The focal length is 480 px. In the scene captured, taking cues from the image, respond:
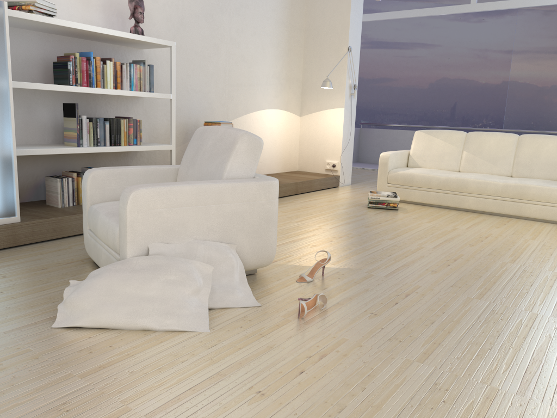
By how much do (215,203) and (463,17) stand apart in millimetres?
12445

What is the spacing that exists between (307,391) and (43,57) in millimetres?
3515

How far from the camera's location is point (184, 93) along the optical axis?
515cm

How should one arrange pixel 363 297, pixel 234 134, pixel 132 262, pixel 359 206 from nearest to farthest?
pixel 132 262, pixel 363 297, pixel 234 134, pixel 359 206

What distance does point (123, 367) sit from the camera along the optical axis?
69.9 inches

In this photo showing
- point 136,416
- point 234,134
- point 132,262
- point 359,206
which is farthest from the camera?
point 359,206

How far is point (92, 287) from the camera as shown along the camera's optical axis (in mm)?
2144

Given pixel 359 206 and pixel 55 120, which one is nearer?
pixel 55 120

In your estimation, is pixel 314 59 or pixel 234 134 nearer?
pixel 234 134

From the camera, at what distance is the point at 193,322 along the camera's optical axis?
6.93 ft

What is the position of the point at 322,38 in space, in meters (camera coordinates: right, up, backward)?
(0.61, 2.34, -6.63)

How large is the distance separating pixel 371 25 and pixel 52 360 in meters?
12.4

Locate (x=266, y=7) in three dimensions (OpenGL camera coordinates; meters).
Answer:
(-0.15, 2.52, -6.04)

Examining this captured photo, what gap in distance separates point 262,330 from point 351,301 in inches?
23.4

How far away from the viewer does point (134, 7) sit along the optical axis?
4.21m

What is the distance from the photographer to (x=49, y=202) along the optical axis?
151 inches

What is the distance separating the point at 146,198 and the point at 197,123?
3.21 metres

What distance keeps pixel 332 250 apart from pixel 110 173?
5.23ft

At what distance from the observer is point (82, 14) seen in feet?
13.5

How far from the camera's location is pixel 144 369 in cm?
176

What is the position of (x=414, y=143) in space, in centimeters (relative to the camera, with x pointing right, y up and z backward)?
(172, 82, -611)

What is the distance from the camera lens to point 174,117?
177 inches
